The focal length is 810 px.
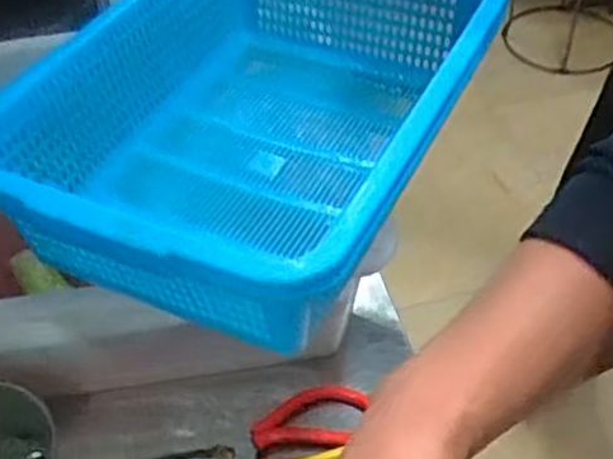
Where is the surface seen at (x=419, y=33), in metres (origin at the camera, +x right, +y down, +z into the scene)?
(0.097, -0.168, 0.692)

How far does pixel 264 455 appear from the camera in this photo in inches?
25.49

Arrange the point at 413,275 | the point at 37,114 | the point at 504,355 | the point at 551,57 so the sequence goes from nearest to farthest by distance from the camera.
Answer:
the point at 504,355 → the point at 37,114 → the point at 413,275 → the point at 551,57

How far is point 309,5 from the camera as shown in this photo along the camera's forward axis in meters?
0.719

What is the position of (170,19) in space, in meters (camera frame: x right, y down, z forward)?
(-0.114, -0.177, 0.678)

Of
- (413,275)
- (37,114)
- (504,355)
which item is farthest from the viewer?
(413,275)

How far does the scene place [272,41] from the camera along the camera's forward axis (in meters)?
0.739

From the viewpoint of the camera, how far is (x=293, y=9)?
2.380ft

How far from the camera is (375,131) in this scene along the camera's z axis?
671 millimetres

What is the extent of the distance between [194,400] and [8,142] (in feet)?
0.942

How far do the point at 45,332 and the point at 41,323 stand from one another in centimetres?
1.3

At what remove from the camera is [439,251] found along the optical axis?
1.997m

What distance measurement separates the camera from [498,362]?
36.8 cm

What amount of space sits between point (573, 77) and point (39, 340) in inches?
86.58

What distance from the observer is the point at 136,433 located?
712 millimetres

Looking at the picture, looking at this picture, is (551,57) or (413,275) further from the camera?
(551,57)

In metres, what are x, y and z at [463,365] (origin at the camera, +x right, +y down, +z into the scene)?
(0.071, 0.062, 0.371)

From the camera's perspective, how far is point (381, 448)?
0.349 m

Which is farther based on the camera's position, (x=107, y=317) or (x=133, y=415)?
(x=133, y=415)

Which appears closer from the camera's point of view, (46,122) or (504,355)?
(504,355)

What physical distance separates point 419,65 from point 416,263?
1.268 meters

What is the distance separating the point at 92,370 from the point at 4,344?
8.4cm

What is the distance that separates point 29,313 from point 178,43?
0.258 m
